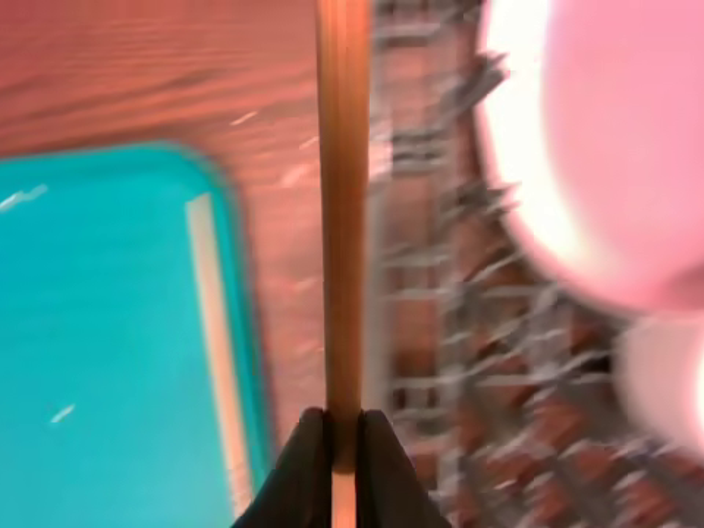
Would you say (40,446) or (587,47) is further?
(40,446)

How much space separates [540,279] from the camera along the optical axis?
271 millimetres

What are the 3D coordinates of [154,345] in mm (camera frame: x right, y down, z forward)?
(-124, 51, 296)

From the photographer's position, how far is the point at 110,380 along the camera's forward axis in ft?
0.984

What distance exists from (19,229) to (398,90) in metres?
0.246

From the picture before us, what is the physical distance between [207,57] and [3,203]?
0.513 ft

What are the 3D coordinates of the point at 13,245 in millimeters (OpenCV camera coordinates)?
(-212, -12, 292)

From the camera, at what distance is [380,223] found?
26.8 cm

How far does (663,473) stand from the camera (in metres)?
0.283

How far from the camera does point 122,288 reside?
293mm

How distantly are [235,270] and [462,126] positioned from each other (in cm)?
15.6

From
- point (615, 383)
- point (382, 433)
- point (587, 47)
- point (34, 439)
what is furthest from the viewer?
point (34, 439)

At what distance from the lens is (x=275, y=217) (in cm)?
28.4

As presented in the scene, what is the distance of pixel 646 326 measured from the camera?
0.732ft

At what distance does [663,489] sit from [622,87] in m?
0.233

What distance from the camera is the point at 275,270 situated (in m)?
0.288

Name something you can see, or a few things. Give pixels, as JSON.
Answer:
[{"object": "pink plate", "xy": [640, 132]}]

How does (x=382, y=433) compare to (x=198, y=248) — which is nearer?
(x=382, y=433)
